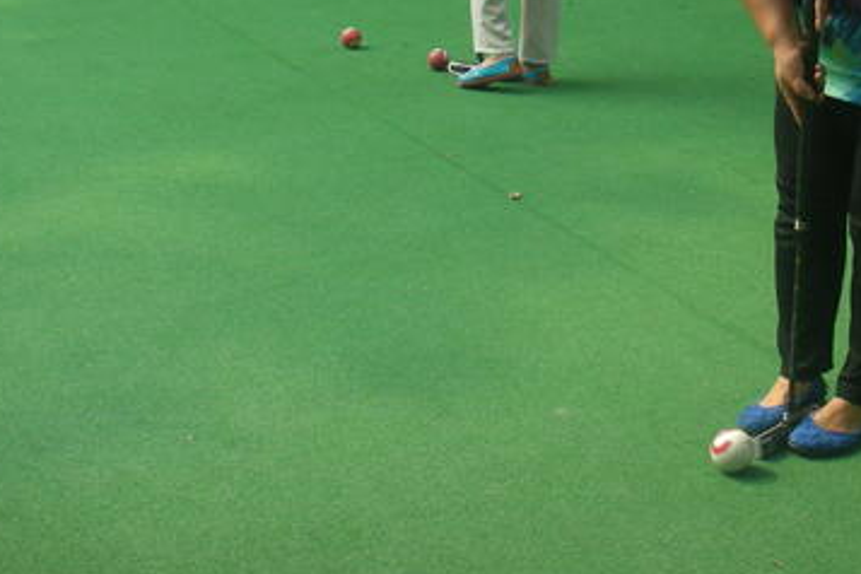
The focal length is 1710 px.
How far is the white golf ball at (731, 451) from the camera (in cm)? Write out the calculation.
Edge pixels: (708, 451), (761, 451)
Real span: about 9.2 cm
Span in pixels = 761 - 708 = 53 px
Distance from the camera = focal length * real span / span in pixels = 1710 * 9.2 / 53 = 296.8 cm
